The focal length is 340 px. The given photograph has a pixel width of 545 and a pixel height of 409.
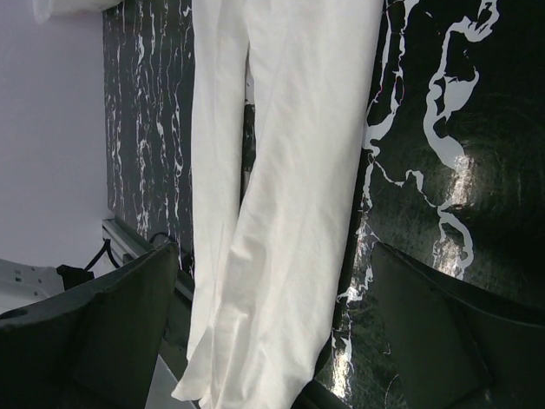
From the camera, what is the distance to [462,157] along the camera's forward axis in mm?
157

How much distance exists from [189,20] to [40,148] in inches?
19.86

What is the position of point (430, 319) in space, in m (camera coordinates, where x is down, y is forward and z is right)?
(0.032, 0.093, 0.044)

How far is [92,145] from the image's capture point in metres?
0.738

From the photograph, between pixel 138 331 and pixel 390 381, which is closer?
pixel 138 331

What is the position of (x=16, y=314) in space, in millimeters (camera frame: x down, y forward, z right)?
(24, 75, -57)

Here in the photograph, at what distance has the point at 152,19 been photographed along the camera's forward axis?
1.500 ft

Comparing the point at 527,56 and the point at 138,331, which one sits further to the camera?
the point at 527,56

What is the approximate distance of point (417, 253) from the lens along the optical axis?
0.178 metres

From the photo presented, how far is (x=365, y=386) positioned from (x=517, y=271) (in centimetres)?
12.1

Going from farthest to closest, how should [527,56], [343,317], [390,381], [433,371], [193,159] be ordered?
[193,159]
[343,317]
[390,381]
[527,56]
[433,371]

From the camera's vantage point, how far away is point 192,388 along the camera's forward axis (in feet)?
1.052

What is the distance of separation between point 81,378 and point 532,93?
0.590 ft

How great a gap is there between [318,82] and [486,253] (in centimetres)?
13.9

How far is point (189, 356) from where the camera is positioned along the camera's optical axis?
401mm

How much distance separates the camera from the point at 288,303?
243 mm

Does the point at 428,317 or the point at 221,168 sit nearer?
the point at 428,317

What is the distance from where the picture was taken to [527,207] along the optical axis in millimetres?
138

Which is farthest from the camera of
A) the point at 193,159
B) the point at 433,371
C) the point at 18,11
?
the point at 18,11

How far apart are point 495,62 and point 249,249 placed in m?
0.200

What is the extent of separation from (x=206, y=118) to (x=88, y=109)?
524 mm

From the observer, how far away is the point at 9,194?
2.229ft

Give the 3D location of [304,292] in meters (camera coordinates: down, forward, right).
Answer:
(0.060, 0.231, 0.022)
